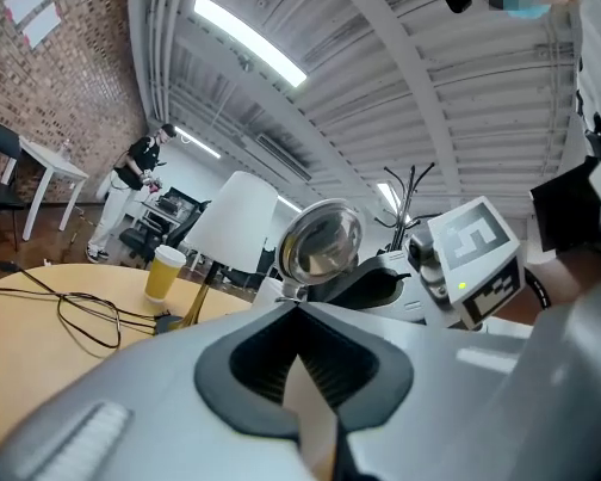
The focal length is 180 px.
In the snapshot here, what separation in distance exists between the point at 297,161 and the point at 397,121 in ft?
6.968

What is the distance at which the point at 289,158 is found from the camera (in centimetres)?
317.4

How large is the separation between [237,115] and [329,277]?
141.45 inches

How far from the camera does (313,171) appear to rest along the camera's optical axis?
3.682 meters

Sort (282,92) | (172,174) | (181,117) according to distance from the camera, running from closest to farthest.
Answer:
(282,92) → (181,117) → (172,174)

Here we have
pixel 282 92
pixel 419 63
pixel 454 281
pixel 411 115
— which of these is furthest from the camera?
pixel 282 92

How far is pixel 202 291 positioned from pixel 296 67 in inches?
64.73

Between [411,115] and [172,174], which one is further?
[172,174]

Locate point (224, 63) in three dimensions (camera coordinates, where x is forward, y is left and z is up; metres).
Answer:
(1.429, 0.899, 2.076)

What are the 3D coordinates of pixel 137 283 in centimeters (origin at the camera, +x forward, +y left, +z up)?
(41.6, 46.8, -14.2)

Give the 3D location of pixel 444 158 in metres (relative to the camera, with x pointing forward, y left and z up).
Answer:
(1.669, -1.709, 0.904)

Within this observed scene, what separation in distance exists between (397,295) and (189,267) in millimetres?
3698

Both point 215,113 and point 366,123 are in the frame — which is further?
point 215,113

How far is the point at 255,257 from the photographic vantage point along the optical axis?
1.096 feet

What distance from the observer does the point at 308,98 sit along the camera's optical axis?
6.329 ft

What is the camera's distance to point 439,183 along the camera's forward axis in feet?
8.029

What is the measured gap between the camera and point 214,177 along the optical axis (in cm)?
438.0

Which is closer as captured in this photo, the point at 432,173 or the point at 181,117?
the point at 432,173

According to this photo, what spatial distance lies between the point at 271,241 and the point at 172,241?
295.0 centimetres

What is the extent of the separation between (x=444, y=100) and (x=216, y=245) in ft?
7.622

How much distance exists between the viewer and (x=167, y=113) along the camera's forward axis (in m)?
2.596

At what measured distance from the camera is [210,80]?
1986mm

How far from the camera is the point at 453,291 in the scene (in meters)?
0.108
